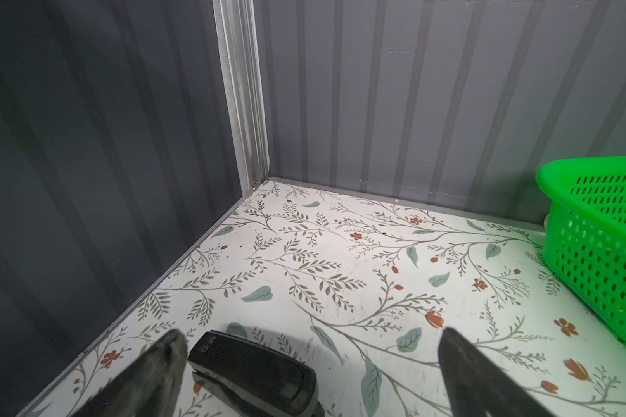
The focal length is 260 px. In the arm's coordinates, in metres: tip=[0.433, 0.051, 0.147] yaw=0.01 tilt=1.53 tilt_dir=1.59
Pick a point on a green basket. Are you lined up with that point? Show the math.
Green basket: at (613, 241)
Going straight down, the gripper lands: below the picture
Offset right in the picture ≈ 0.245 m
Offset up in the picture ≈ 0.108 m
Picture right, in the arm's axes = (cos(yaw), sin(yaw)) = (cos(0.01), sin(0.01)) = (1.000, 0.010)
Picture up, in the arm's axes = (-sin(yaw), cos(yaw)) = (-0.010, 1.000)
Move = offset right × picture right + offset up × picture up = 0.245 × (1.000, 0.010) + 0.108 × (-0.010, 1.000) = (0.244, 0.110) m
Goal = tip + move = (0.433, 0.051) + (0.244, 0.110) = (0.677, 0.161) m
Distance to move = √(0.244² + 0.110²) = 0.268 m
Lined up (within 0.02 m)? 0.268 ≥ 0.02, so no
